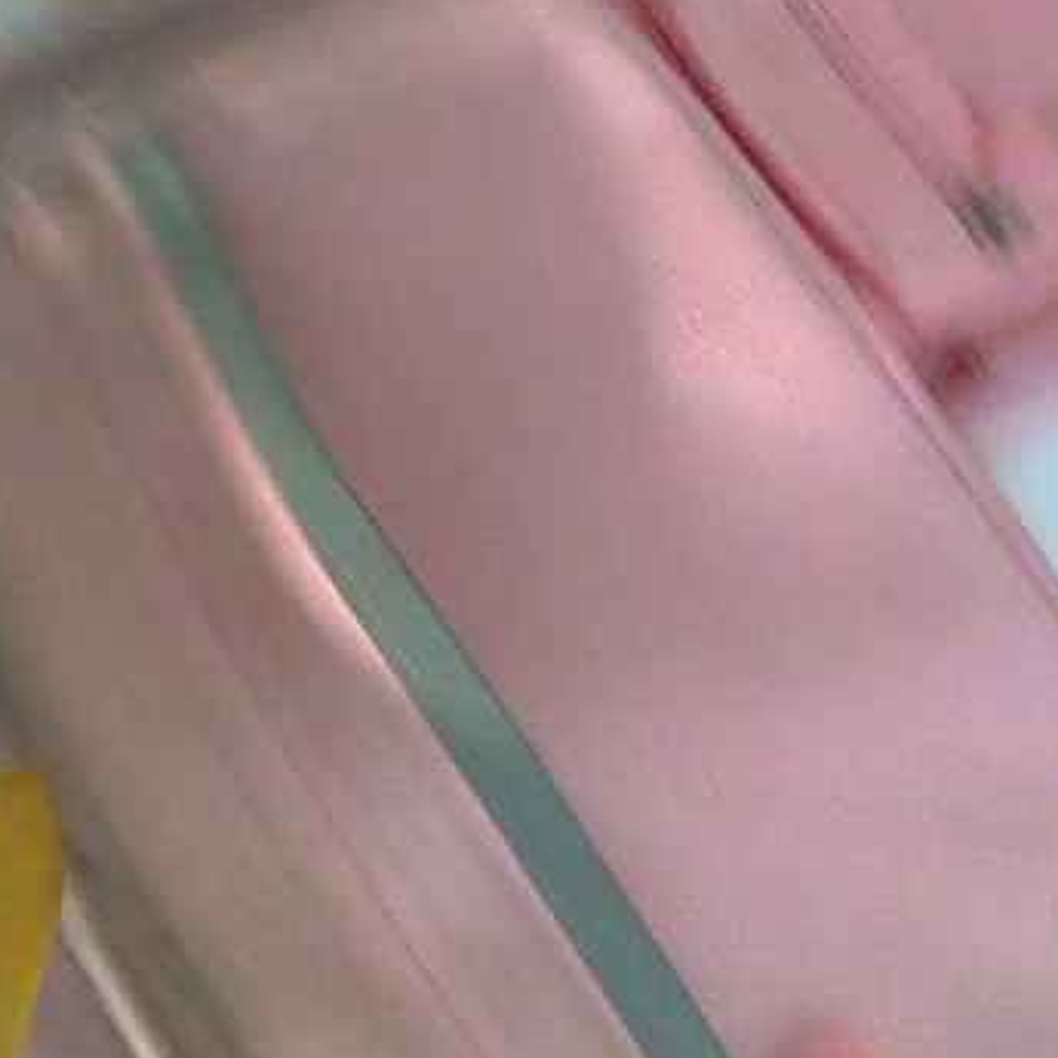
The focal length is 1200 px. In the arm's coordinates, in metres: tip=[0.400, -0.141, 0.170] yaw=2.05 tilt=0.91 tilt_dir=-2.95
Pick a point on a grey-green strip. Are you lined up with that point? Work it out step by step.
Grey-green strip: pixel (407, 625)
Going straight down, the gripper lands at: (381, 853)
Offset right in the image ≈ 0.003 m
Offset up in the image ≈ 0.032 m
Image right, in the arm's axes = (cos(yaw), sin(yaw)) = (cos(2.05), sin(2.05)) = (-0.461, 0.887)
Image up, in the arm's axes = (-sin(yaw), cos(yaw)) = (-0.887, -0.461)
Move = offset right × image right + offset up × image up = 0.003 × (-0.461, 0.887) + 0.032 × (-0.887, -0.461) = (-0.030, -0.012) m
Target = tip + move = (0.400, -0.141) + (-0.030, -0.012) = (0.370, -0.153) m
Length of the move = √((-0.030)² + (-0.012)²) = 0.032 m
Lined up (within 0.02 m)? 0.032 ≥ 0.02, so no
